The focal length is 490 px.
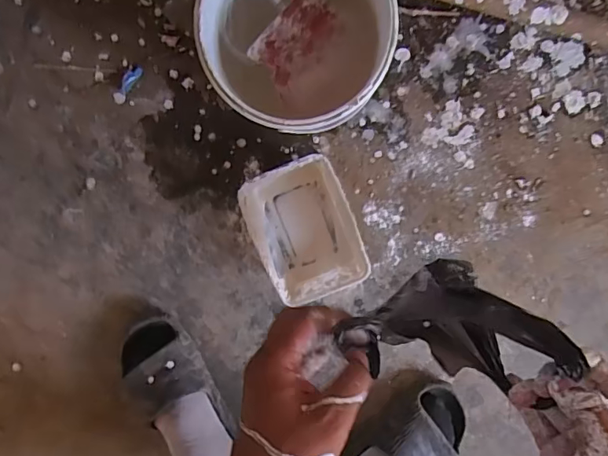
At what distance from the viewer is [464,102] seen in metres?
0.62

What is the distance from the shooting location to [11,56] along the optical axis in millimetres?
631

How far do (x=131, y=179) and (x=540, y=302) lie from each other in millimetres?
584

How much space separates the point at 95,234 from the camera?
0.67 m

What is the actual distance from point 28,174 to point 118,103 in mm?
159

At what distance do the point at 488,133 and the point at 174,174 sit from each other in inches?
16.30

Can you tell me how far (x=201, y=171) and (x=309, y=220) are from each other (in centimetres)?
15.8

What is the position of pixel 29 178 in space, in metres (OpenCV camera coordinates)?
(-0.372, -0.067, 0.663)

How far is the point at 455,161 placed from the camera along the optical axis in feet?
2.10

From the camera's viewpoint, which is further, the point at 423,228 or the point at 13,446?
the point at 13,446

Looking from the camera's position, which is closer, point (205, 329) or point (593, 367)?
point (593, 367)

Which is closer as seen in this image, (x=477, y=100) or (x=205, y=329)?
(x=477, y=100)

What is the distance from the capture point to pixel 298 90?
0.55m

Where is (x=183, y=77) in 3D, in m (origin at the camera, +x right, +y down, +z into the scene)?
(-0.157, -0.196, 0.636)

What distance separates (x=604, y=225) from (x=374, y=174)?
1.010 ft

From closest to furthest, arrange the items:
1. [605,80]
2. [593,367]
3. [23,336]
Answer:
[593,367], [605,80], [23,336]

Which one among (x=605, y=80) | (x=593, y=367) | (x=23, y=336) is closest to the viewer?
(x=593, y=367)

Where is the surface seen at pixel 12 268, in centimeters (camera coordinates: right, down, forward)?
(-40.3, 5.6, 67.8)

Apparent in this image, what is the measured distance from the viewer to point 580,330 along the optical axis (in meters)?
0.68

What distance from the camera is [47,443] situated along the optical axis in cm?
73.3

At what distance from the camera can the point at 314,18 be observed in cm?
51.9

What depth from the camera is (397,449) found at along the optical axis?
633mm

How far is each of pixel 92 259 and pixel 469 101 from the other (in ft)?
1.79
